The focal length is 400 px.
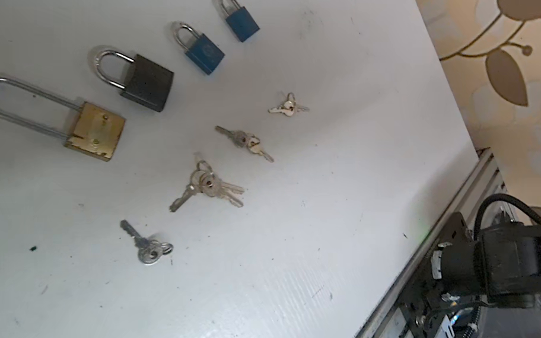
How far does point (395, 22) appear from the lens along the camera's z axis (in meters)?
0.571

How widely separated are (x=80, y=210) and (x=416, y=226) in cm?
36.8

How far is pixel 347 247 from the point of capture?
41.6 cm

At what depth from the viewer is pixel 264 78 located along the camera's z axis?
0.400 meters

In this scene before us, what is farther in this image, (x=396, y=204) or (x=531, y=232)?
(x=396, y=204)

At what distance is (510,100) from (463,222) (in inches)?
10.02

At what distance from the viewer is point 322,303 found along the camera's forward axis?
382 mm

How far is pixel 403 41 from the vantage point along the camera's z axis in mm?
574

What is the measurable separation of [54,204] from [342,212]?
0.809 feet

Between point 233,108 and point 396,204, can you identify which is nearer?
point 233,108

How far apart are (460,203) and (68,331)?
19.68 inches

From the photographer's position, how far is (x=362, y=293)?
0.413m

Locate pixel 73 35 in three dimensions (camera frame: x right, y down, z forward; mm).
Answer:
(-128, -86, 313)

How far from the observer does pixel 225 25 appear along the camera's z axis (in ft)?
1.270

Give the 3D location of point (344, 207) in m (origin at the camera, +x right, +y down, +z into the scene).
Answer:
(0.082, 0.039, 0.426)

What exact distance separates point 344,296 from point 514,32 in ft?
1.685

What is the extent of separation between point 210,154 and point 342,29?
247mm

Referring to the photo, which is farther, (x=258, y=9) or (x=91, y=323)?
(x=258, y=9)

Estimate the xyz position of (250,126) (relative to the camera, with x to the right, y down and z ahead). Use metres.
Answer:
(-0.014, -0.037, 0.379)

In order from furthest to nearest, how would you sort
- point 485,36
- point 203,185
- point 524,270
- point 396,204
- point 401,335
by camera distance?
point 485,36, point 396,204, point 401,335, point 524,270, point 203,185

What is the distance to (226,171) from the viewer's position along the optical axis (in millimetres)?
356

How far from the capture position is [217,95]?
0.366 meters

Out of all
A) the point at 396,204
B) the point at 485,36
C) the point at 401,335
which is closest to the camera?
the point at 401,335
